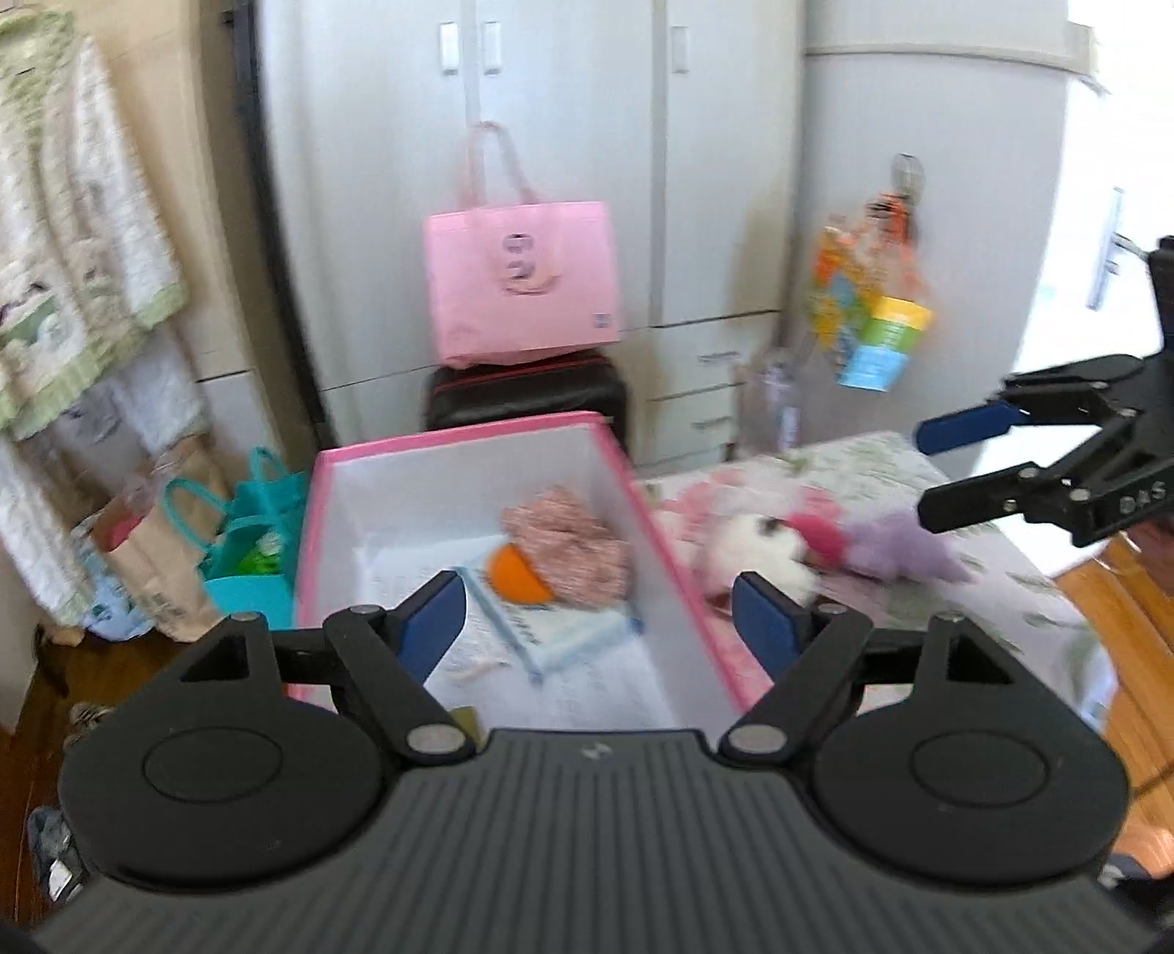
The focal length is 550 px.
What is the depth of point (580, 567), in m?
0.35
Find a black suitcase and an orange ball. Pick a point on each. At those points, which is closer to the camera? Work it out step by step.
Black suitcase: pixel (525, 393), depth ≈ 90.7 cm
Orange ball: pixel (518, 577), depth ≈ 34.8 cm
Compare the depths: 34.8 < 90.7
Answer: orange ball
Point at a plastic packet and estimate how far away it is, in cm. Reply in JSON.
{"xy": [551, 635], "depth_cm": 34.6}
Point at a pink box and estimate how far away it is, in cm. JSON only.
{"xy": [657, 551], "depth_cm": 30.4}
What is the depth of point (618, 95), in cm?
84.6
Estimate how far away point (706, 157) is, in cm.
97.0
